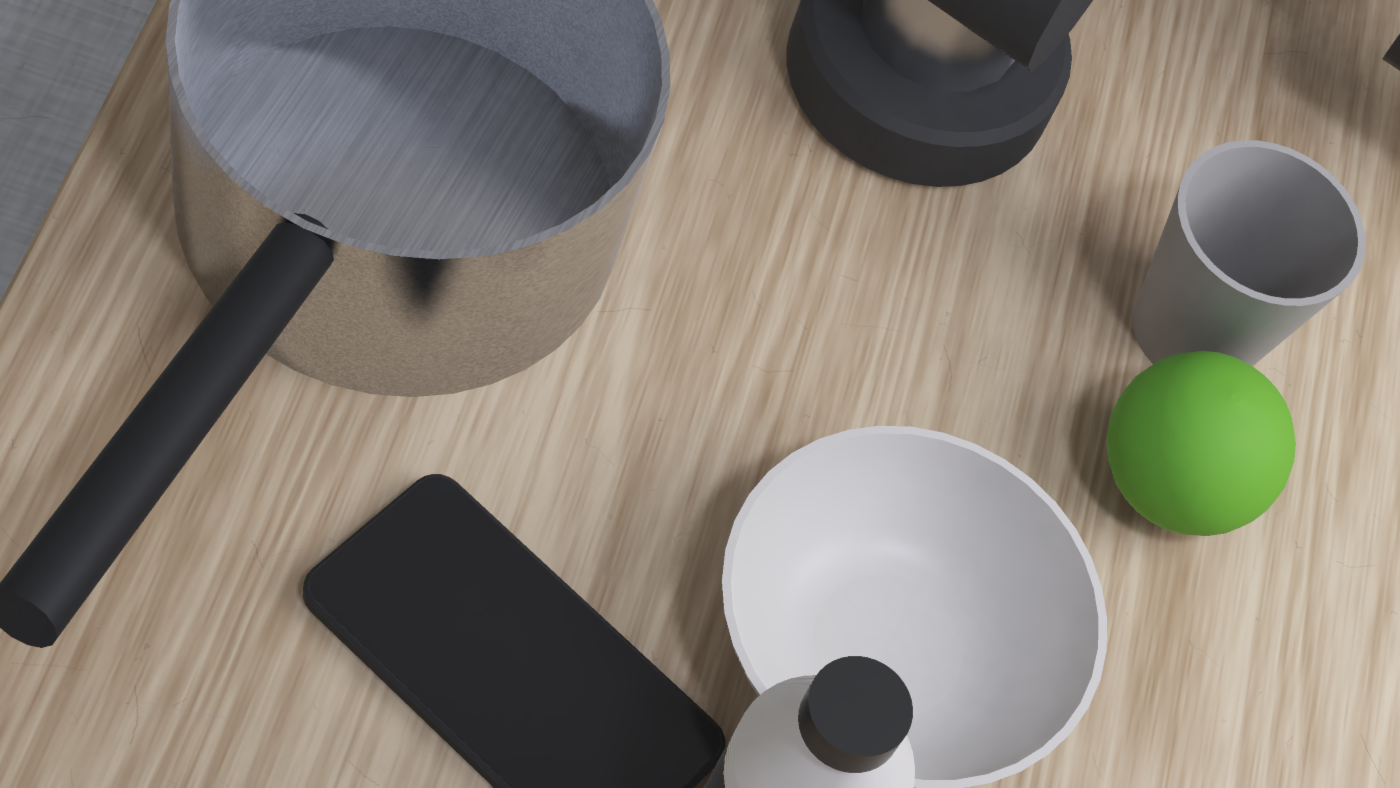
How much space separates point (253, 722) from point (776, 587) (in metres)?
0.183

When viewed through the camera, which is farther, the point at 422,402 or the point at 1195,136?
the point at 1195,136

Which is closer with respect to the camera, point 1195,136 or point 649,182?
point 649,182

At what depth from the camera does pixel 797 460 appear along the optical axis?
2.674 feet

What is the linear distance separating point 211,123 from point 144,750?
245mm

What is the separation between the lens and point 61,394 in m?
0.821

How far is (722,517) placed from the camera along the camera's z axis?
0.846 m

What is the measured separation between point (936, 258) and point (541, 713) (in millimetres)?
251

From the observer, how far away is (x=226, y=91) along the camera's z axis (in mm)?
891

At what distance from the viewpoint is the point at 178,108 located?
2.558 ft

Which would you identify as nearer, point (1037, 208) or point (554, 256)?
point (554, 256)

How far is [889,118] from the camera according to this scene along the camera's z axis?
906 millimetres

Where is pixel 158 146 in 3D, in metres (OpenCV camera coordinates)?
(-0.200, -0.091, 0.878)

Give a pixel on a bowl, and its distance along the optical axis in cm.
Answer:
(923,592), 84.2 cm

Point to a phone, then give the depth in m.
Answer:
[504,652], 0.796 m

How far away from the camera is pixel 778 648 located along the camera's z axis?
81.6 centimetres

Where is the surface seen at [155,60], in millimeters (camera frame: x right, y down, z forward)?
(-205, -126, 897)

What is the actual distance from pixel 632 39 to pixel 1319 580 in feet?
1.054

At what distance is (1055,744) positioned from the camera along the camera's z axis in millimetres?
780
